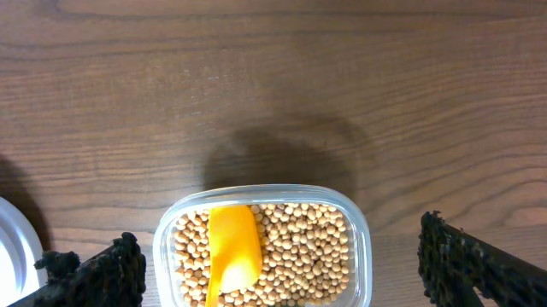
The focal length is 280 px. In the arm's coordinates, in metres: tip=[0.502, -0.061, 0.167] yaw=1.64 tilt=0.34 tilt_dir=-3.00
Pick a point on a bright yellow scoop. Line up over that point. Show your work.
Bright yellow scoop: pixel (234, 244)
Spot straight below the gripper: (275, 187)
Gap right in the image ≈ -0.028 m
Gap up in the image ≈ -0.039 m
Image right, in the arm's axes = (cos(yaw), sin(yaw)) = (cos(1.64), sin(1.64)) = (-0.069, 0.998)
Image up, in the arm's axes = (-sin(yaw), cos(yaw)) = (-0.998, -0.069)
Move = gap right · image right + gap up · image up = -0.028 · (-0.069, 0.998) + (-0.039) · (-0.998, -0.069) = (0.041, -0.025) m
New position = tip + move = (0.502, -0.061) + (0.041, -0.025) = (0.543, -0.086) m
Distance to move = √(0.041² + (-0.025)²) = 0.048 m
Lined up before the move (within 0.02 m)? 0.048 ≥ 0.02, so no
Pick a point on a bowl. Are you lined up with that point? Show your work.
Bowl: pixel (244, 195)
Spot straight below the gripper: (275, 187)
Gap right in the image ≈ -0.023 m
Gap up in the image ≈ -0.006 m
Image right, in the arm's axes = (cos(yaw), sin(yaw)) = (cos(1.64), sin(1.64)) = (-0.069, 0.998)
Image up, in the arm's axes = (-sin(yaw), cos(yaw)) = (-0.998, -0.069)
Move = gap right · image right + gap up · image up = -0.023 · (-0.069, 0.998) + (-0.006) · (-0.998, -0.069) = (0.008, -0.023) m
New position = tip + move = (0.502, -0.061) + (0.008, -0.023) = (0.510, -0.084) m
Distance to move = √(0.008² + (-0.023)²) = 0.024 m
Lined up (within 0.02 m)? 0.024 ≥ 0.02, so no
